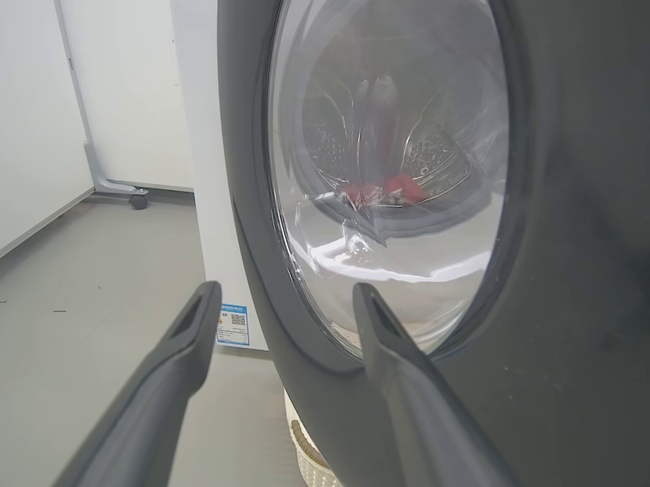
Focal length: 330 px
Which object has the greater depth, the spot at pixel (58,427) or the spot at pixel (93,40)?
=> The spot at pixel (93,40).
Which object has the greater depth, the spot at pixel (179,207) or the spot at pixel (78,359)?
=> The spot at pixel (179,207).
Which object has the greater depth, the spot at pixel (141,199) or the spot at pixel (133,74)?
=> The spot at pixel (141,199).
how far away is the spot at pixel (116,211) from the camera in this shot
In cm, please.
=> About 101.5 cm.
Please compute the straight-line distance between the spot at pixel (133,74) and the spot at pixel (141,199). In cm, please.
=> About 37.8 cm.
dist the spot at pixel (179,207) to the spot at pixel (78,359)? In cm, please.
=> About 61.8 cm.
